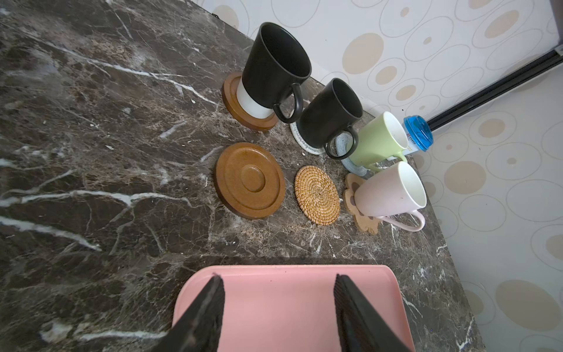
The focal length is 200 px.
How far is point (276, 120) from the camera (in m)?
0.360
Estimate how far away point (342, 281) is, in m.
0.088
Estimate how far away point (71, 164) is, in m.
0.188
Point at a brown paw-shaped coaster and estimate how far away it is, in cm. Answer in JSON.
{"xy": [366, 223], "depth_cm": 40.2}
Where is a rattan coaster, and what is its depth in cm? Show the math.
Pixel: (315, 188)
Edge pixels: (306, 166), (327, 224)
Apparent size = sqrt((327 - 306)^2 + (224 - 166)^2) = 62 px
Actual size ≈ 10.4 cm
Distance from the camera = focal length * actual size / apparent size = 200 * 10.4 / 62 = 33.5 cm
